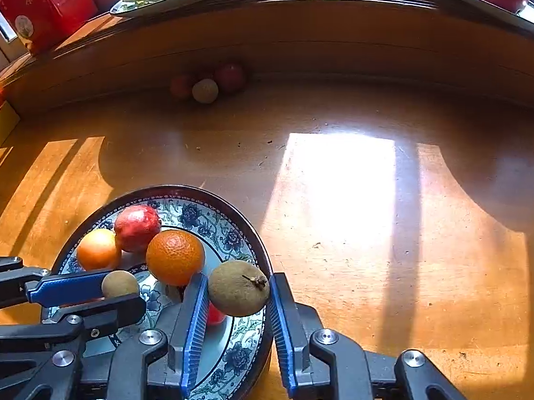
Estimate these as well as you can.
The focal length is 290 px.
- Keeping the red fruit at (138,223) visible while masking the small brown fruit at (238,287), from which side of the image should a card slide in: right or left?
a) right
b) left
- a) right
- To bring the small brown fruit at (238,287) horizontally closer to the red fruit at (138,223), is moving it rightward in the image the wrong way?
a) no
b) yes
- b) yes
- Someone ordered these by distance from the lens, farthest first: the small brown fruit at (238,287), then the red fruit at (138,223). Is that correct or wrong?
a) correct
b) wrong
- b) wrong
